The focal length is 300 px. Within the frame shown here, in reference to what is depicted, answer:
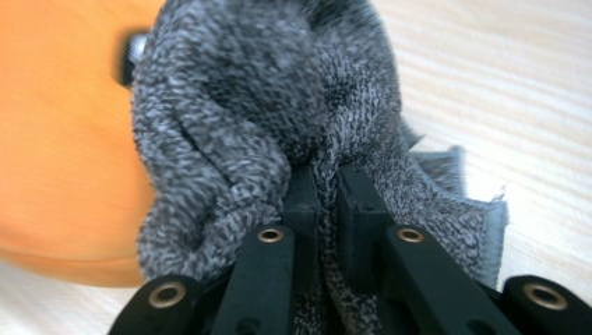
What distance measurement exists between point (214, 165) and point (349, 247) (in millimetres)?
44

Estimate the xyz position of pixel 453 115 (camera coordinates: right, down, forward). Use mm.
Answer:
(93, -31, 178)

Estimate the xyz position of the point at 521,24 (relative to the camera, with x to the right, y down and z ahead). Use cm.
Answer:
(15.9, -10.1, 21.2)

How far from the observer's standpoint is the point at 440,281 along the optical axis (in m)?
0.055

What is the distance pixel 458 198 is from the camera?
0.145m

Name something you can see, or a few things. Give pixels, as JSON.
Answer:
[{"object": "orange toy", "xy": [63, 152]}]

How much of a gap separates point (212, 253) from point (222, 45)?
5.5 cm

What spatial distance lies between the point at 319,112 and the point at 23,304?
0.160 metres

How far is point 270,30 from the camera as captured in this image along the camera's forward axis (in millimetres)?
84

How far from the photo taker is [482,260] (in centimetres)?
11.3

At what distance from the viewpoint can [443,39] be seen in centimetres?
20.8

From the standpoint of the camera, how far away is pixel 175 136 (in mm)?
85

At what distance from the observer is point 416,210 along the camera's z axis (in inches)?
5.10

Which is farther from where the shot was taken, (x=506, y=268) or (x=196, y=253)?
(x=506, y=268)

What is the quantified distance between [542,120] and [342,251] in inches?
6.47

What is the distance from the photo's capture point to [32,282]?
143 mm

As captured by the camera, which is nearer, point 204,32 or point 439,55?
point 204,32

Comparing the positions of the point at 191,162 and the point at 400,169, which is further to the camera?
the point at 400,169
